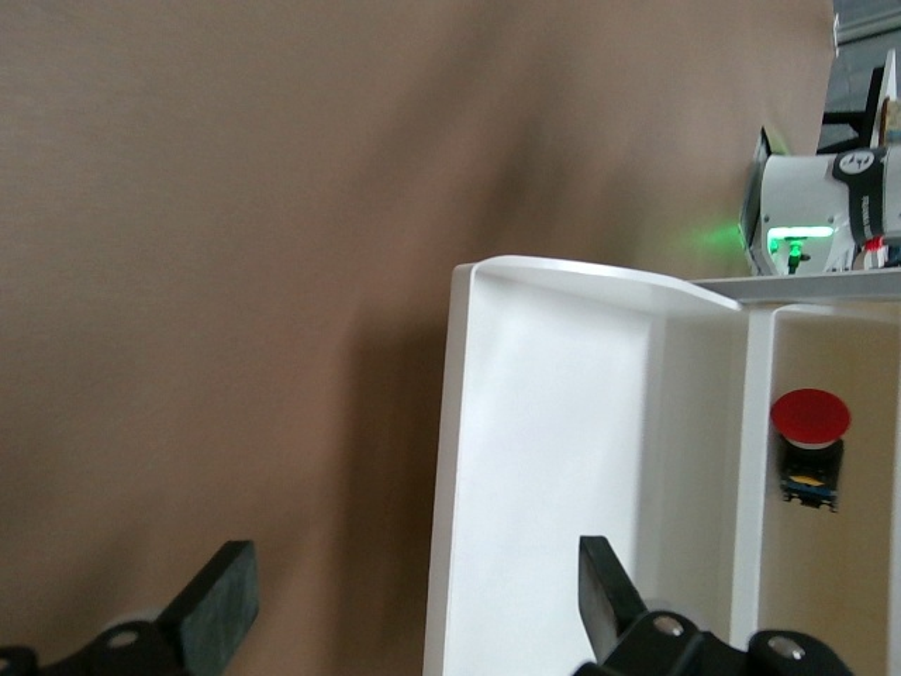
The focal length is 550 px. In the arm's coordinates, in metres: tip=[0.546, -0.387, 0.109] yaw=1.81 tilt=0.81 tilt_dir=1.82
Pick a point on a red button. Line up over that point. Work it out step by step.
Red button: pixel (810, 444)
Going straight down, the gripper lands at: (247, 472)
Offset right in the image ≈ 0.235 m
Offset up in the image ≈ -0.006 m, after correcting for the viewing angle (in raw pixels, the point is above the landing spot)
Image right, in the arm's axes = (cos(yaw), sin(yaw)) = (cos(1.81), sin(1.81)) = (-0.237, 0.972)
Image up, in the arm's axes = (-sin(yaw), cos(yaw)) = (-0.972, -0.237)
Move = offset right × image right + offset up × image up = 0.235 × (-0.237, 0.972) + (-0.006) × (-0.972, -0.237) = (-0.050, 0.230) m
New position = tip + move = (0.546, -0.387) + (-0.050, 0.230) = (0.496, -0.157) m
Length of the move = √((-0.050)² + 0.230²) = 0.235 m
Lined up already (within 0.02 m)? 0.235 ≥ 0.02, so no
